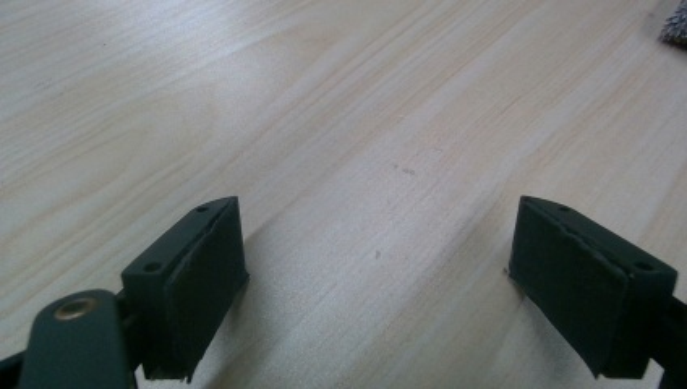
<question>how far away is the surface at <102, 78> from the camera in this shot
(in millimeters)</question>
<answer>140</answer>
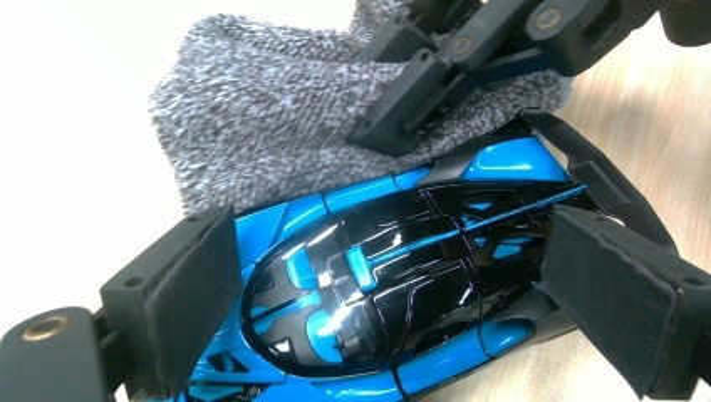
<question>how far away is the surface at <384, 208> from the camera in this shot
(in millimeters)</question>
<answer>103</answer>
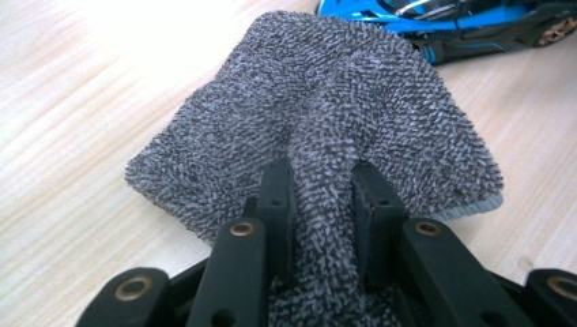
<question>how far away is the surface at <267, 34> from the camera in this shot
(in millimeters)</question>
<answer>112</answer>
